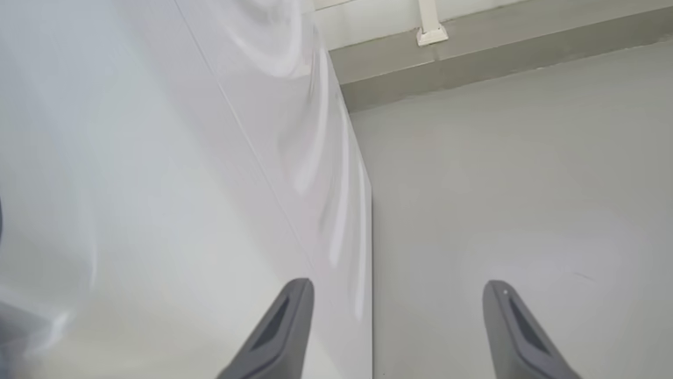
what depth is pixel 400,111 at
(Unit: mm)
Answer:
1049
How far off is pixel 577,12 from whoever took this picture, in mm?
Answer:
1031
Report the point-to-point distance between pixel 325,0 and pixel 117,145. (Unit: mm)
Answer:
963
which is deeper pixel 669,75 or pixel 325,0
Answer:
pixel 325,0
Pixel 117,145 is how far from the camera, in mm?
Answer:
253
